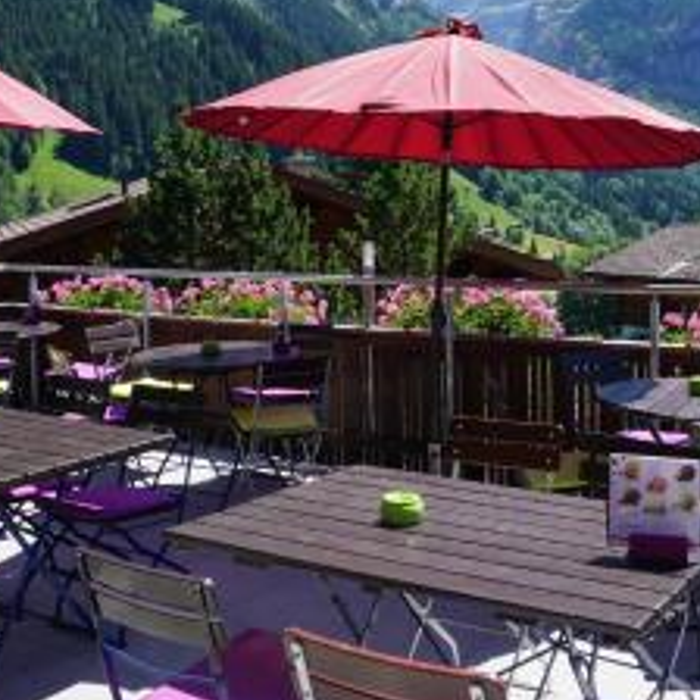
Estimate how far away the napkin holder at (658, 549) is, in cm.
356.3
